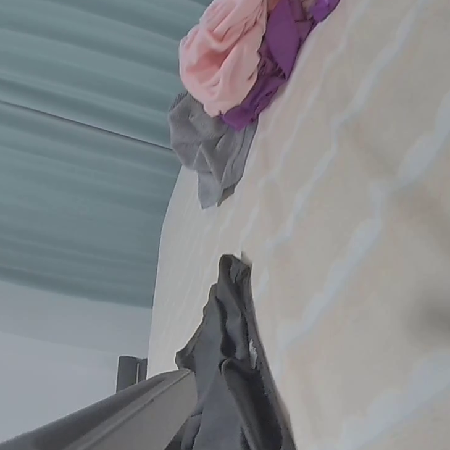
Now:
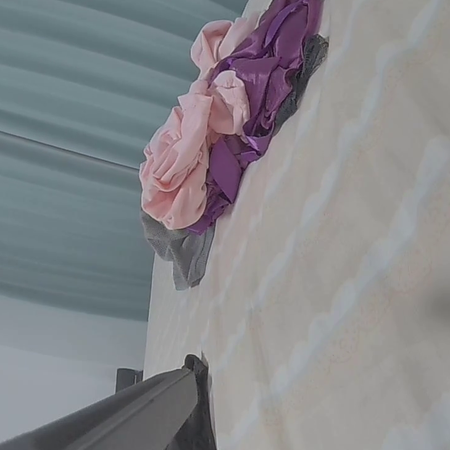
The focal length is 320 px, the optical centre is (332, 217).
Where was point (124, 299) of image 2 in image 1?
[130, 284]
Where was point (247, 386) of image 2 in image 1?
[339, 219]
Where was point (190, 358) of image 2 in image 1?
[226, 259]
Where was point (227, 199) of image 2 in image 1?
[281, 74]
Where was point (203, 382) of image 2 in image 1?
[243, 285]
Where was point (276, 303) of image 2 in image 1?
[391, 84]
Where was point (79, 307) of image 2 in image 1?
[83, 293]
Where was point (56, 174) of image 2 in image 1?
[63, 148]
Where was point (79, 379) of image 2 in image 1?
[82, 367]
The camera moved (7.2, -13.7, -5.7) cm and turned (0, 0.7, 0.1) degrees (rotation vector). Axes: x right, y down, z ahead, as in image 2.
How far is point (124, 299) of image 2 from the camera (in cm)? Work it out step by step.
Match in image 1: (130, 284)
Lens distortion: too large to triangulate
Depth by eye ≈ 233.9 cm
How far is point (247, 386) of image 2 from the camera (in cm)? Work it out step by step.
Match in image 1: (339, 219)
Lens distortion: too large to triangulate
Depth by eye ≈ 24.0 cm
